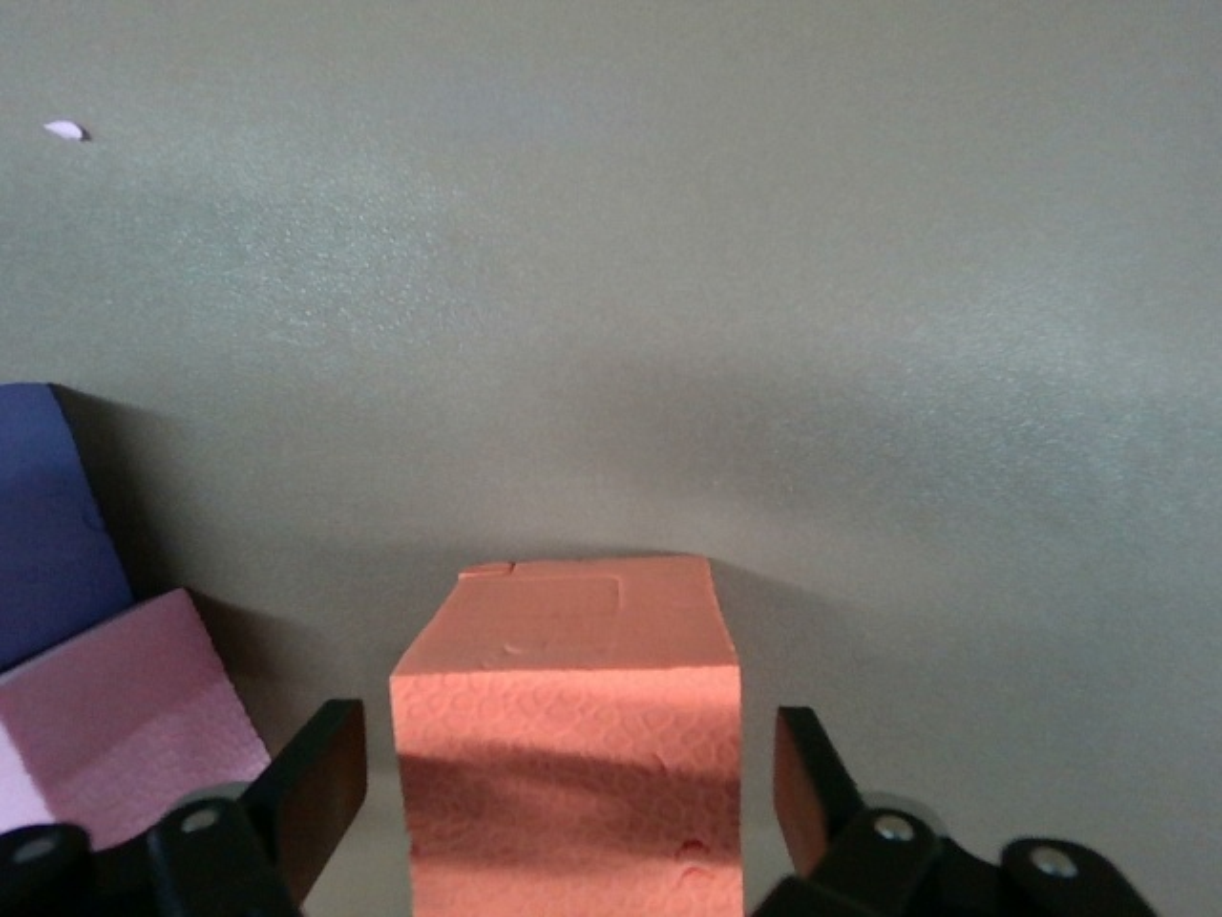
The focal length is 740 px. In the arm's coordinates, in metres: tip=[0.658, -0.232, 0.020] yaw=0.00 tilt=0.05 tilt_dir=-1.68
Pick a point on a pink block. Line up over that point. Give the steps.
Pink block: pixel (566, 692)
Where the gripper would land: (570, 746)
Error right in the image ≈ 0.003 m
Error up in the image ≈ 0.029 m
Image right, in the arm's axes = (cos(yaw), sin(yaw)) = (cos(0.00), sin(0.00)) = (1.000, 0.000)
Image up, in the arm's axes = (-sin(yaw), cos(yaw)) = (0.000, 1.000)
Move = error right × image right + error up × image up = 0.003 × (1.000, 0.000) + 0.029 × (0.000, 1.000) = (0.003, 0.029) m
Target = tip + move = (0.658, -0.232) + (0.003, 0.029) = (0.661, -0.203) m
Length of the move = √(0.003² + 0.029²) = 0.029 m
Lined up before the move (within 0.02 m)? 0.029 ≥ 0.02, so no
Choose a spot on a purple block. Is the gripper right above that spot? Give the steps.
Purple block: pixel (62, 572)
Where the gripper would land: (570, 746)
Error right in the image ≈ -0.116 m
Error up in the image ≈ 0.039 m
Image right, in the arm's axes = (cos(yaw), sin(yaw)) = (cos(0.00), sin(0.00)) = (1.000, 0.000)
Image up, in the arm's axes = (-sin(yaw), cos(yaw)) = (0.000, 1.000)
Move = error right × image right + error up × image up = -0.116 × (1.000, 0.000) + 0.039 × (0.000, 1.000) = (-0.116, 0.039) m
Target = tip + move = (0.658, -0.232) + (-0.116, 0.039) = (0.542, -0.193) m
Length of the move = √((-0.116)² + 0.039²) = 0.122 m
Lined up (within 0.02 m)? 0.122 ≥ 0.02, so no
